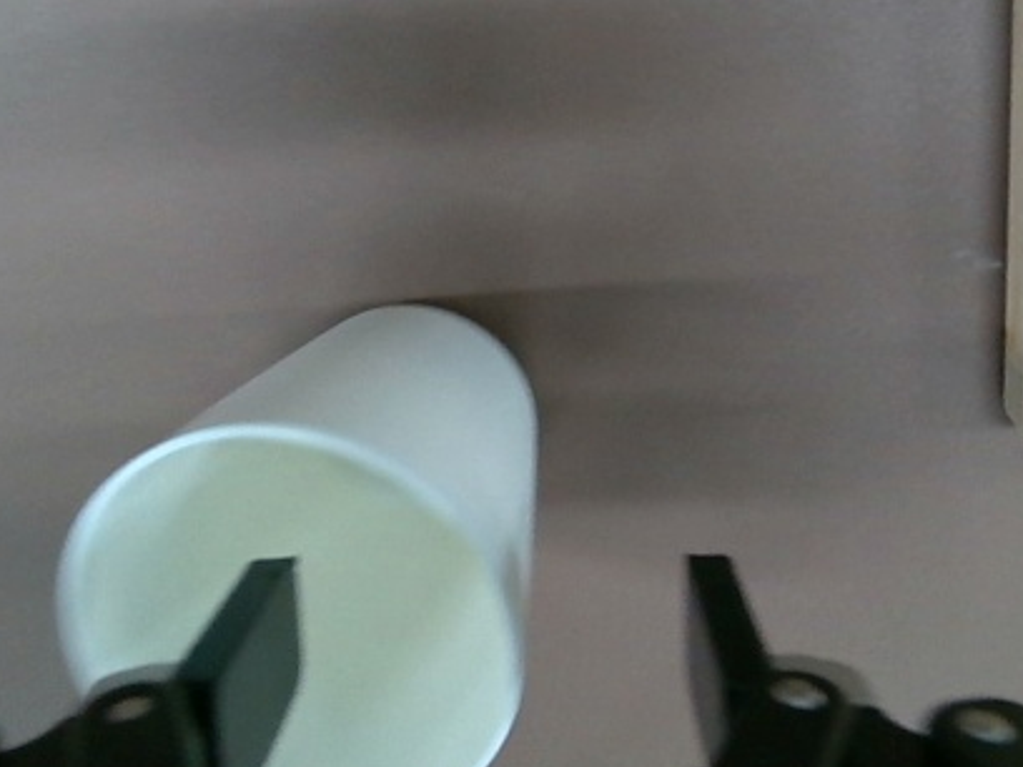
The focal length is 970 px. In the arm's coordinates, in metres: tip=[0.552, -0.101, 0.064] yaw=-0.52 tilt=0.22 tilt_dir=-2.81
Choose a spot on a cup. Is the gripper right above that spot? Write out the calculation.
Cup: at (374, 457)
Going straight down, the gripper lands at: (540, 442)
Gap right in the picture ≈ -0.014 m
Gap up in the picture ≈ 0.034 m
Picture right, in the arm's axes = (cos(yaw), sin(yaw)) = (cos(-0.52), sin(-0.52)) = (0.868, -0.497)
Picture up, in the arm's axes = (-sin(yaw), cos(yaw)) = (0.497, 0.868)
Move = gap right * picture right + gap up * picture up = -0.014 * (0.868, -0.497) + 0.034 * (0.497, 0.868) = (0.005, 0.036) m
Target = tip + move = (0.552, -0.101) + (0.005, 0.036) = (0.557, -0.065) m
Length of the move = sqrt(0.005^2 + 0.036^2) = 0.036 m
Lined up (within 0.02 m)? 0.036 >= 0.02, so no
